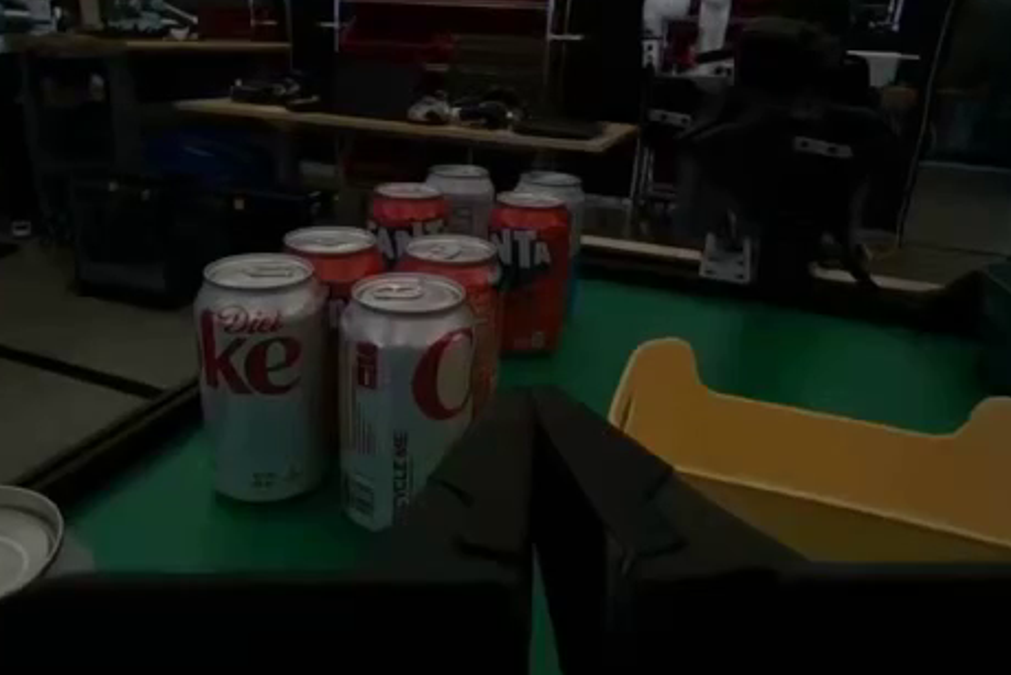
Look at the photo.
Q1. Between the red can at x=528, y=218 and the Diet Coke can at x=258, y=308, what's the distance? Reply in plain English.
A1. Approximately 0.271 metres.

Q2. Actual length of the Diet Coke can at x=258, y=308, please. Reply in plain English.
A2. Best guess, 0.127 metres.

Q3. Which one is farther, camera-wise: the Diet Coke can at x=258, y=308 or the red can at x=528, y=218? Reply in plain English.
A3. The farther one is the red can.

